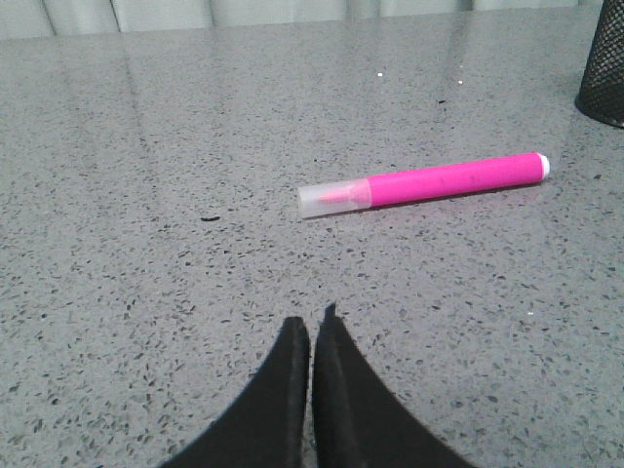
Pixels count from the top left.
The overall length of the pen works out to 12.9 centimetres.
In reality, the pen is 1.6 centimetres wide.
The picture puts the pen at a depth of 23.6 centimetres.
